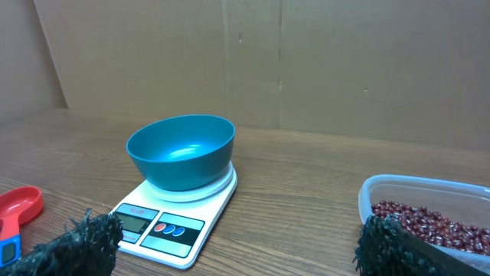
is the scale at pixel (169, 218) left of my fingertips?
Yes.
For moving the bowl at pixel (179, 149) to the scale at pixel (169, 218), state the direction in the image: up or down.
down
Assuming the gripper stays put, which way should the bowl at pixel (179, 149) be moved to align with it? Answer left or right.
right
